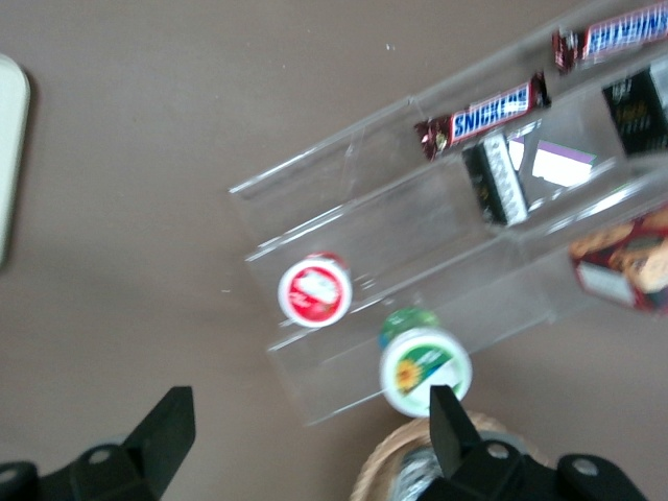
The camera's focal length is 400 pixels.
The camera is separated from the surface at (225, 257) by 49.5 centimetres.
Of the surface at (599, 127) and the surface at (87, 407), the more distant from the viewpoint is the surface at (87, 407).
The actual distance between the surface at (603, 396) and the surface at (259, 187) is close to 49.4 centimetres.
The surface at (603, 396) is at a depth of 49.0 centimetres.
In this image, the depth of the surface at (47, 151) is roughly 49.2 centimetres.
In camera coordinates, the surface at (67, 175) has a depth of 49.4 centimetres.
